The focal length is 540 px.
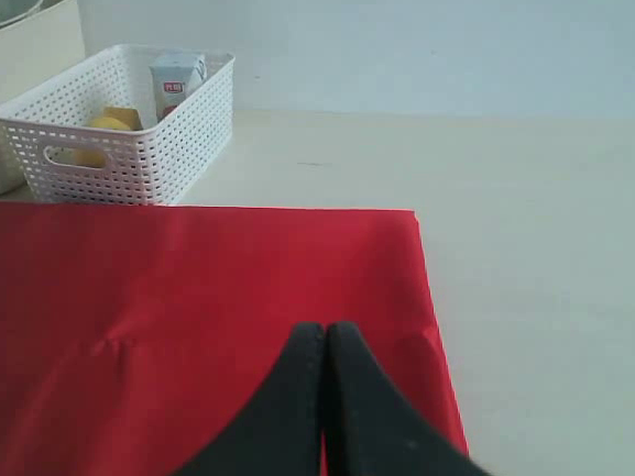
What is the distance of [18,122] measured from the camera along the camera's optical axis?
1.436ft

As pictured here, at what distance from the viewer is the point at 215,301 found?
379mm

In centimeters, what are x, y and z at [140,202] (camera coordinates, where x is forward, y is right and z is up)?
(46.8, -15.2, 3.0)

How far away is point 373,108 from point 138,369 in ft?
1.470

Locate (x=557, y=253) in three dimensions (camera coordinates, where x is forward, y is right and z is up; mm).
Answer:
(444, 195, -12)

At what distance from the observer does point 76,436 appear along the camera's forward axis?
0.978ft

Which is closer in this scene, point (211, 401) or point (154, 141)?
point (211, 401)

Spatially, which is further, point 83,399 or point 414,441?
point 83,399

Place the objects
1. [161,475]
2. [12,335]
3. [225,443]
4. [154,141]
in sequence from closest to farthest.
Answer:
[225,443], [161,475], [12,335], [154,141]

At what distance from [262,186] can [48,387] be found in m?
0.266

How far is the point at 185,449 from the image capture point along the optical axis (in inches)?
11.55

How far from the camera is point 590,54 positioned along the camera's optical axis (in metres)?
0.603

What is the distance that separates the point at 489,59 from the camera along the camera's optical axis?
618mm

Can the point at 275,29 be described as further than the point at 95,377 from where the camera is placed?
Yes

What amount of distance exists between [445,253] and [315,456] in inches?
15.16

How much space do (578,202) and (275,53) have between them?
14.59 inches

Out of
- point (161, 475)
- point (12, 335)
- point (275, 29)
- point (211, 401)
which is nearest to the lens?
point (161, 475)

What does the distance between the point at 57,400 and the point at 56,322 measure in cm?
6.4

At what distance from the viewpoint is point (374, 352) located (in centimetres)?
33.9

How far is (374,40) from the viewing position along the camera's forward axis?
615 mm

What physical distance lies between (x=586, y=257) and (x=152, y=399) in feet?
1.124

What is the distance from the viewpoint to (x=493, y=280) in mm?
416

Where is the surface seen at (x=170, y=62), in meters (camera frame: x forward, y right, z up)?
(0.512, -0.140, 0.168)
